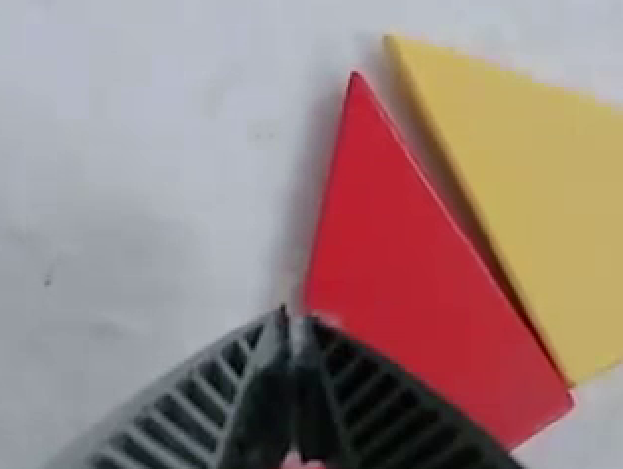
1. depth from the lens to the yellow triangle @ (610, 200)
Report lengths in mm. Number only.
148
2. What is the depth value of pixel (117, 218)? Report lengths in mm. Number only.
158
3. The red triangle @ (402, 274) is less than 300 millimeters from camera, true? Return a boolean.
true
